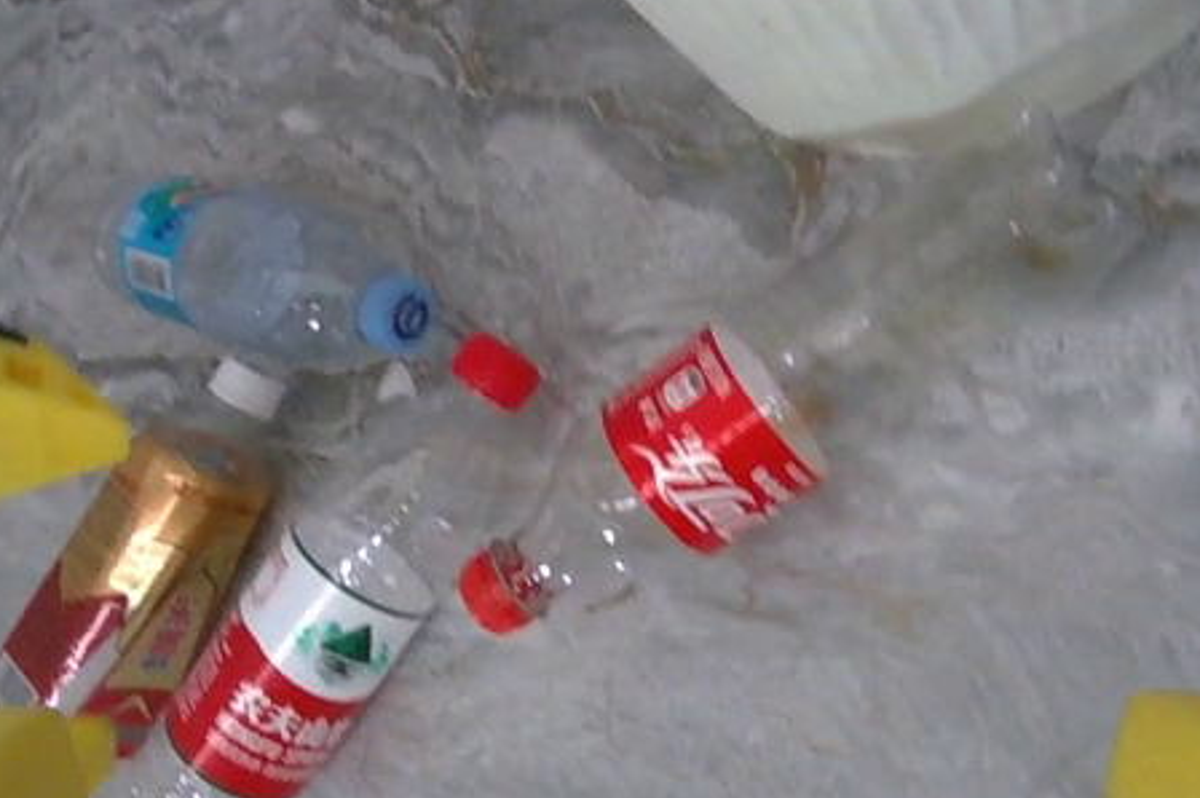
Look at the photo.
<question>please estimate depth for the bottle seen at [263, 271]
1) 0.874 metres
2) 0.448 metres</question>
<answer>2)</answer>
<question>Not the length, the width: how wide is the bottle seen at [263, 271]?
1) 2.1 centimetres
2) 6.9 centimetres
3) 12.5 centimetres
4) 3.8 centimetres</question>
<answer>2)</answer>
